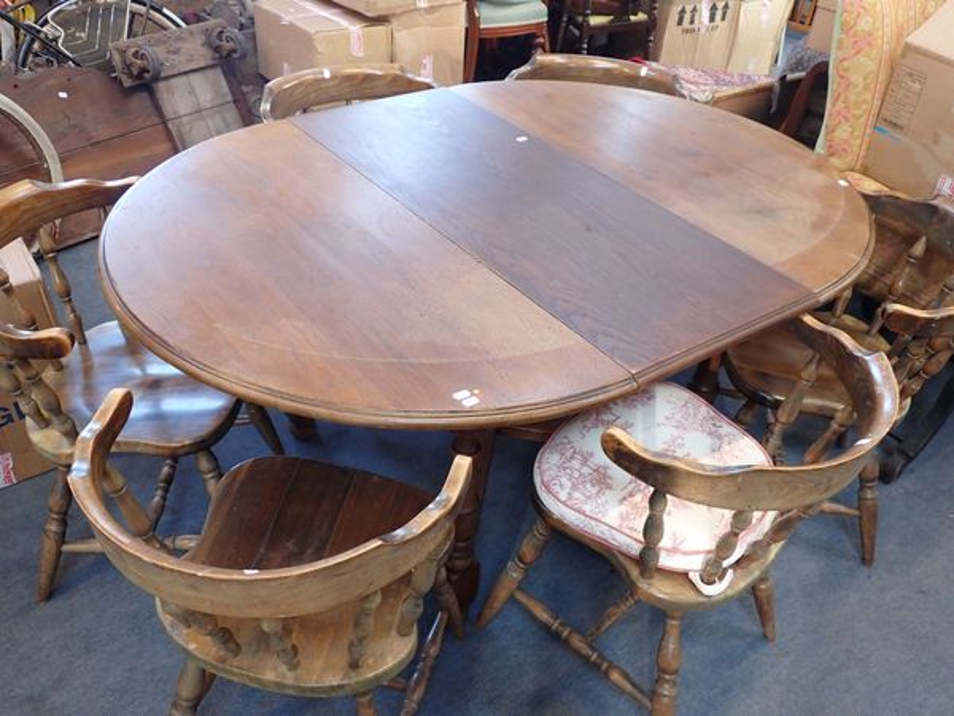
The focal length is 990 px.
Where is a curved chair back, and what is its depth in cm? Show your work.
Pixel: (248, 584)
Edge pixels: (83, 511), (436, 565)
Apparent span = sqrt((436 - 83)^2 + (565 - 511)^2) = 357 px
Real span ≈ 47.3 cm
Depth = focal length * real span / apparent span = 990 * 47.3 / 357 = 131.2 cm
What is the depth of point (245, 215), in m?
1.837
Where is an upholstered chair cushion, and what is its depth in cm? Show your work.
Pixel: (624, 495)
Edge pixels: (535, 470), (770, 463)
Apparent span = sqrt((770 - 535)^2 + (470 - 463)^2) = 235 px
Real span ≈ 43.0 cm
Depth = focal length * real span / apparent span = 990 * 43.0 / 235 = 181.1 cm
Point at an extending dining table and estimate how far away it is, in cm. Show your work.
Pixel: (476, 253)
Edge pixels: (107, 285), (870, 228)
Apparent span = sqrt((870 - 107)^2 + (285 - 228)^2) = 765 px
Real span ≈ 137.3 cm
Depth = focal length * real span / apparent span = 990 * 137.3 / 765 = 177.7 cm
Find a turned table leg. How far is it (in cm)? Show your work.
Pixel: (469, 516)
Edge pixels: (461, 608), (477, 431)
Apparent span = sqrt((477 - 461)^2 + (608 - 431)^2) = 178 px
Real span ≈ 34.4 cm
Depth = focal length * real span / apparent span = 990 * 34.4 / 178 = 191.3 cm
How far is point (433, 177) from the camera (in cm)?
199.8
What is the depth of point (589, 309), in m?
1.659
